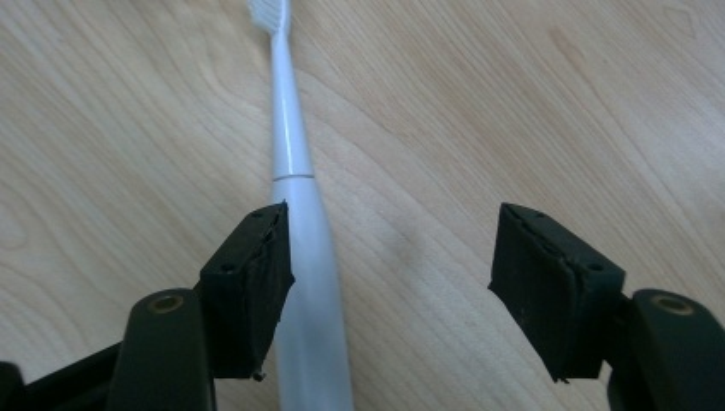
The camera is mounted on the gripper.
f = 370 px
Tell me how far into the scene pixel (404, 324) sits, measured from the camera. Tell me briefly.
14.9 centimeters from the camera.

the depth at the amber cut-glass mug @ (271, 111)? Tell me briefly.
I can't tell, because I don't see any amber cut-glass mug.

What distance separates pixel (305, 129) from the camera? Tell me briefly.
It's about 15.2 centimeters away.

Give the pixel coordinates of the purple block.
I don't see a purple block.

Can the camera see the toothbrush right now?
Yes

